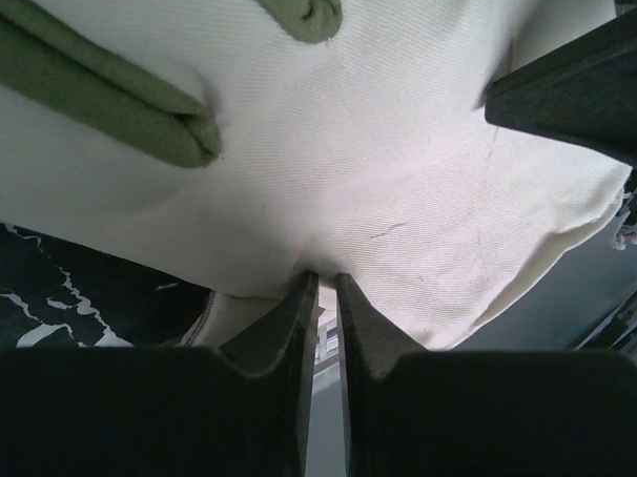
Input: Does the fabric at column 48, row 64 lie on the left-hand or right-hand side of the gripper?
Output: left
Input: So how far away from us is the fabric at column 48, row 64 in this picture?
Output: 7.3 cm
